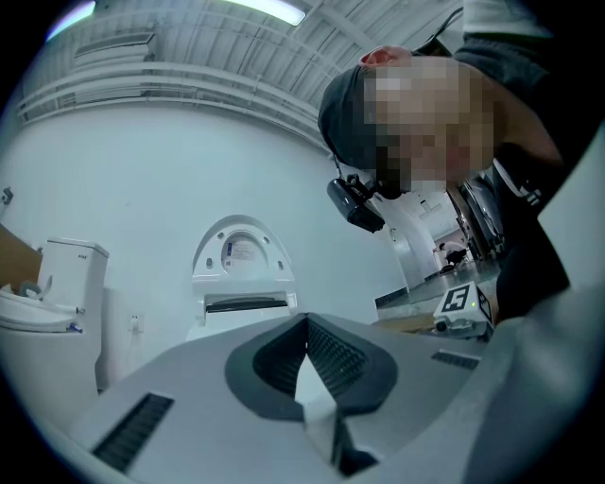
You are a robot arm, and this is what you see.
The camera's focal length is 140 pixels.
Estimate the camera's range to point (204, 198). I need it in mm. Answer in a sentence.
From the lens, point (204, 198) is about 733 mm away.
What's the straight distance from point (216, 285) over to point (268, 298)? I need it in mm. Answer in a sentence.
The direct distance between point (216, 285) and point (268, 298) works out to 197 mm.
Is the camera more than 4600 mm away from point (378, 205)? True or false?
False
